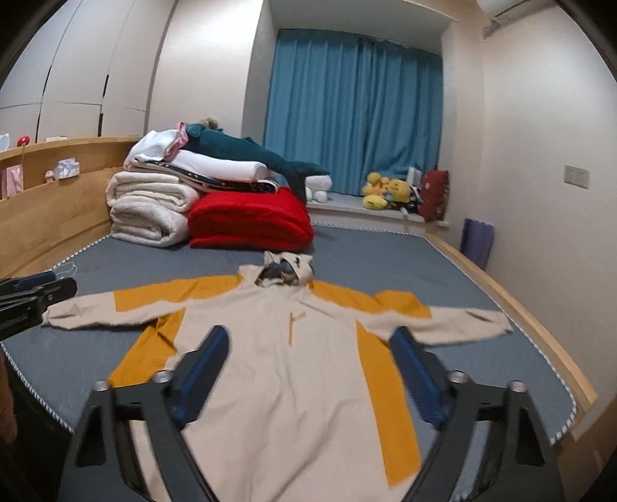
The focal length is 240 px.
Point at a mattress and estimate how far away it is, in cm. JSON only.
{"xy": [112, 267], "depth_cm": 74.9}
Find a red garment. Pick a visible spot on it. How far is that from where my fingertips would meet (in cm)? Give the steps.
Where the fingertips would meet: pixel (311, 327), depth ≈ 12.9 cm
Red garment: pixel (270, 222), depth ≈ 97.3 cm
Forward = object depth - fingertip depth = 97.3 - 12.9 = 84.4 cm
Right of the fingertips ≈ -16.1 cm
Down from the fingertips ≈ -20.0 cm
Total distance = √(forward² + right² + down²) = √(84.4² + (-16.1)² + (-20.0)²) = 88.2 cm
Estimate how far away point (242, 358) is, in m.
0.472
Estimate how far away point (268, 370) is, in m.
0.435
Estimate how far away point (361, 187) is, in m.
2.037
